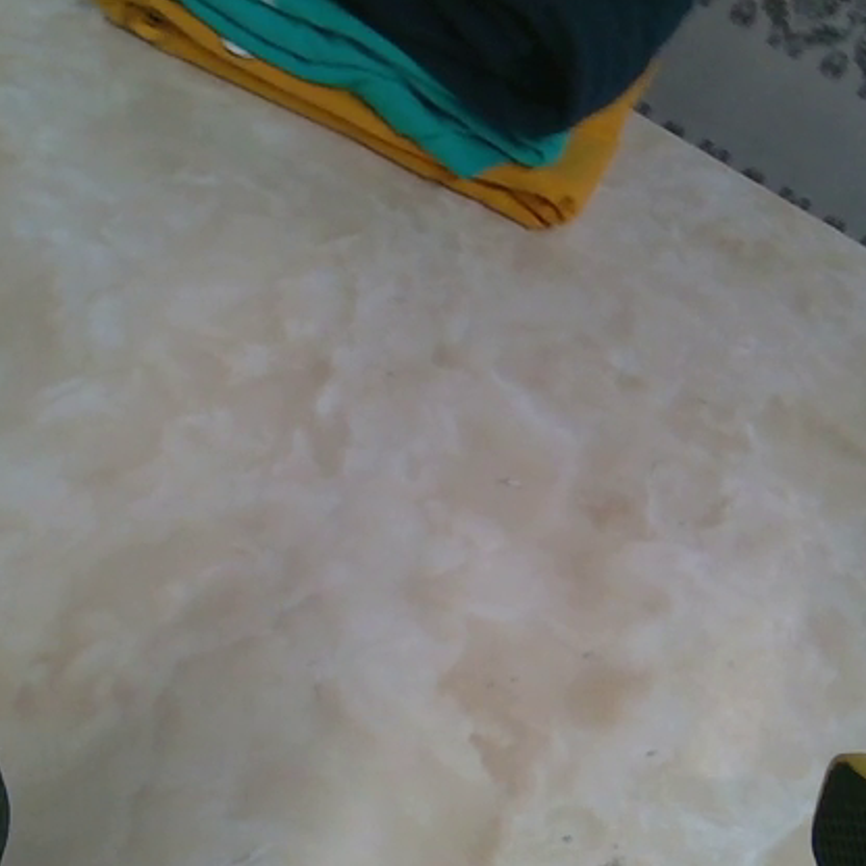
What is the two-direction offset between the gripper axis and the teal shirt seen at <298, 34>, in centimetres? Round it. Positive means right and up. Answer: -5, 9
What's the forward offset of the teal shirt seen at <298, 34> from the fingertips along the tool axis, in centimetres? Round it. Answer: 32
